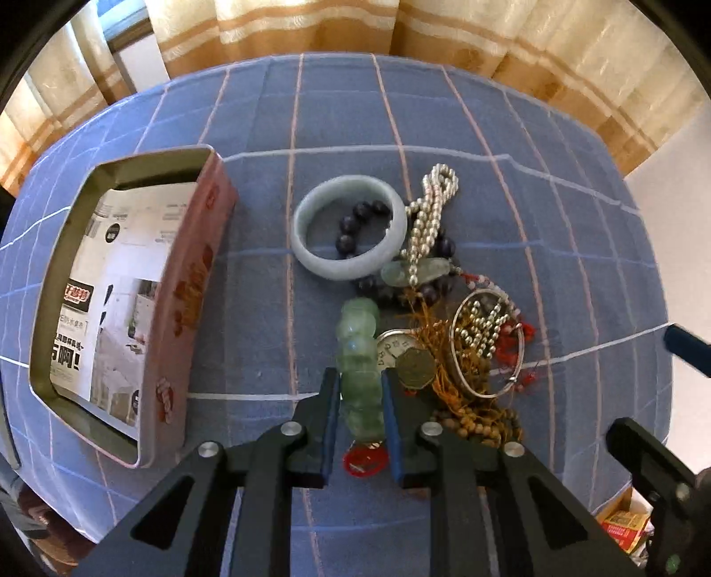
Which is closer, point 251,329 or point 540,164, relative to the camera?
point 251,329

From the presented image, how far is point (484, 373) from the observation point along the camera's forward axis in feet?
0.502

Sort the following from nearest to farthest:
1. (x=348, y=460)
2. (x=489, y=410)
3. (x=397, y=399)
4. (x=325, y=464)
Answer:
(x=325, y=464) < (x=397, y=399) < (x=348, y=460) < (x=489, y=410)

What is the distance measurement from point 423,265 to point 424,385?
72 mm

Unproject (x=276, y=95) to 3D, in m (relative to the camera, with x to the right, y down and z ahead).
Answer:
(-0.083, -0.213, 0.206)

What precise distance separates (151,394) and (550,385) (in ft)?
0.845

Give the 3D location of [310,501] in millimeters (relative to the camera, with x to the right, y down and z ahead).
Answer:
(-29, 120, 134)

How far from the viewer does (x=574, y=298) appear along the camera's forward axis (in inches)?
7.28

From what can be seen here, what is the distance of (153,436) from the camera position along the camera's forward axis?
0.102 metres

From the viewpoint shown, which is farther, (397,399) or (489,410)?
(489,410)

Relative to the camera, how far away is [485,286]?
0.176 metres

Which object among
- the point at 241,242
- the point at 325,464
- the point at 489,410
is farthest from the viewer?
the point at 241,242

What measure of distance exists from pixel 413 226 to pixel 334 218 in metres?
0.053

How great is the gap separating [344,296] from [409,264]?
44mm

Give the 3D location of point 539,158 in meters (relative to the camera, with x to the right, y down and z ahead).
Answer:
(0.205, -0.167, 0.225)

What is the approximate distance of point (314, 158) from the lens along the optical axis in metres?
0.190

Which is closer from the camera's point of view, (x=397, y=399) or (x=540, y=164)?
(x=397, y=399)

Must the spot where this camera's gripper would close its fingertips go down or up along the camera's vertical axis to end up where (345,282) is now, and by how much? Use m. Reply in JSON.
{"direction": "up", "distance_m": 0.049}

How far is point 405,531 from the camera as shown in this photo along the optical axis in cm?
13.2

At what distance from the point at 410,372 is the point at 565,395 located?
0.473 ft

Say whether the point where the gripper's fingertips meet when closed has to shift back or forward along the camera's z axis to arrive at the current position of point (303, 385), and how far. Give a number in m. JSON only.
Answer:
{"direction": "forward", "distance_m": 0.021}

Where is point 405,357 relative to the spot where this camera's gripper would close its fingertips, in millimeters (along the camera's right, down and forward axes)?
(25, -7, 11)

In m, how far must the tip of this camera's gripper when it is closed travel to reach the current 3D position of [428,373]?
0.039

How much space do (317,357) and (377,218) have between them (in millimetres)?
100

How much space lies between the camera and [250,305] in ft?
0.524

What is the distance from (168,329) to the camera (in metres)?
0.120

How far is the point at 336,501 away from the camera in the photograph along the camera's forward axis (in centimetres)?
13.5
